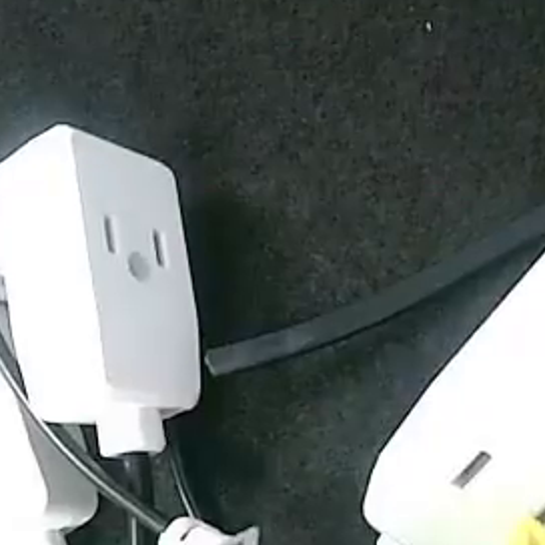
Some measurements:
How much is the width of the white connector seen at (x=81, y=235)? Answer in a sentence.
Side to side, the width of the white connector seen at (x=81, y=235) is about 3.1 centimetres.
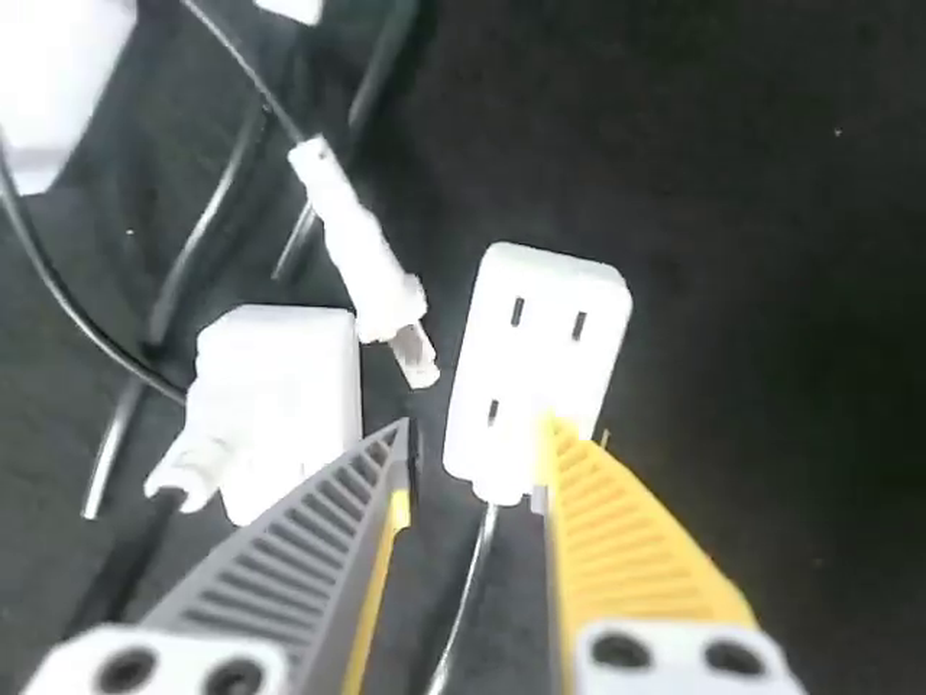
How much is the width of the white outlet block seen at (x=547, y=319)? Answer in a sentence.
Side to side, the width of the white outlet block seen at (x=547, y=319) is about 3.1 centimetres.
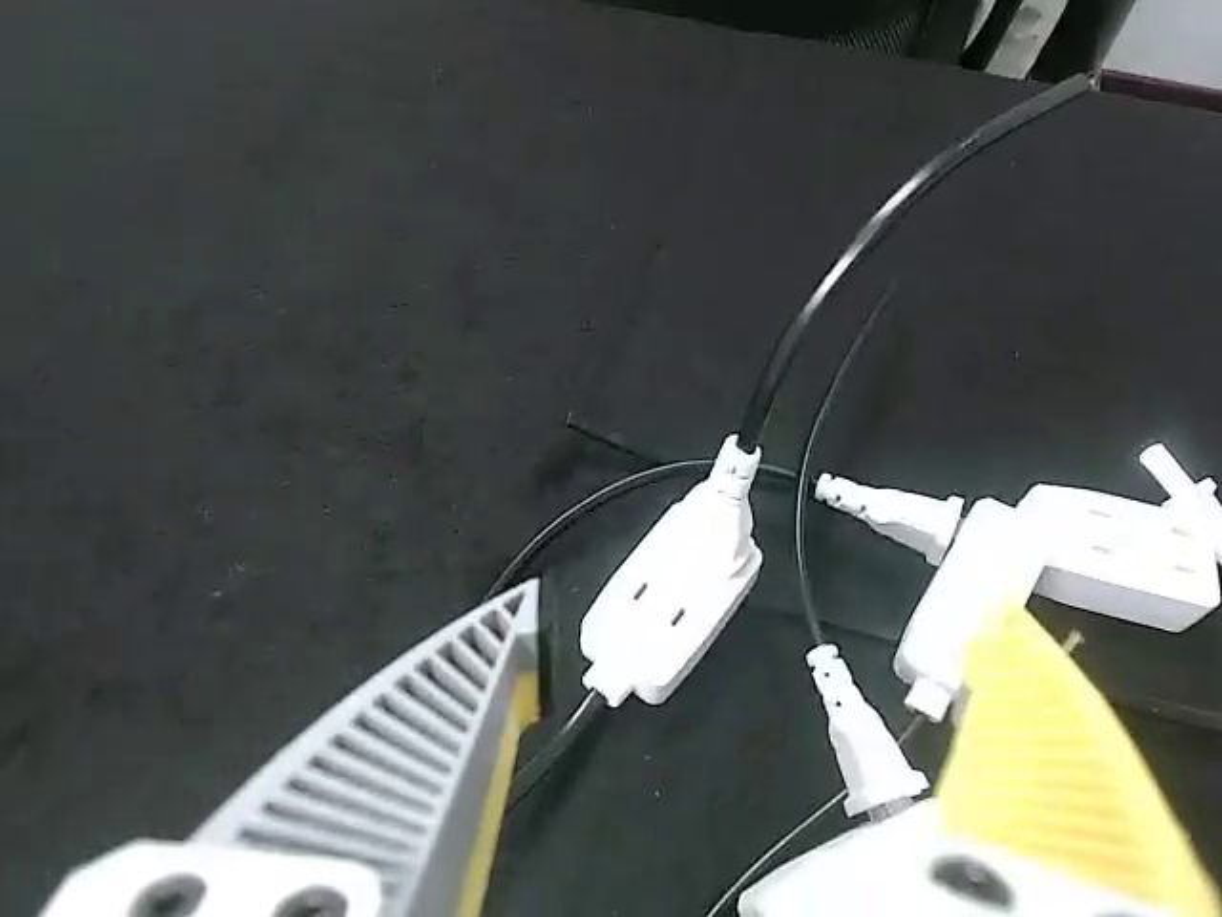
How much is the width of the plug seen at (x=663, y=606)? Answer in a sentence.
Side to side, the width of the plug seen at (x=663, y=606) is about 3.0 centimetres.
